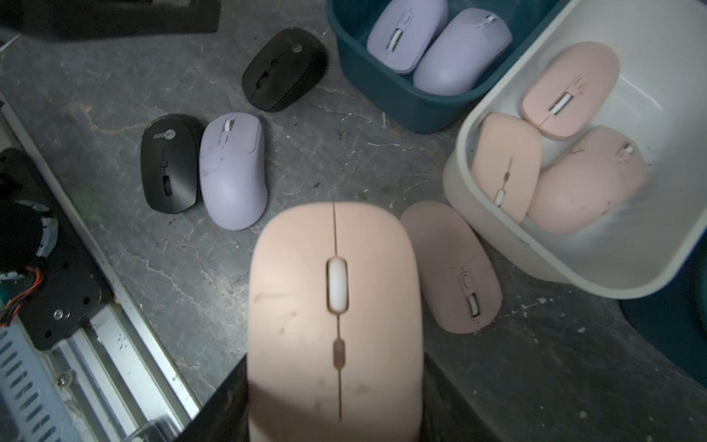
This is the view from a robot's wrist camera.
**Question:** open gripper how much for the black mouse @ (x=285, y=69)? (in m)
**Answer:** 0.060 metres.

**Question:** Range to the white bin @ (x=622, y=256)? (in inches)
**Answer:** 7.9 inches.

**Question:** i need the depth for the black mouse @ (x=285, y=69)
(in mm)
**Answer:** 245 millimetres.

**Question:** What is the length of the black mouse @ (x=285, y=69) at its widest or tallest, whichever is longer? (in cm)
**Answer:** 9.1 centimetres.

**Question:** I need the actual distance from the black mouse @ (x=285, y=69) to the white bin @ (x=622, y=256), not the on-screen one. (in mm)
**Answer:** 330 millimetres.

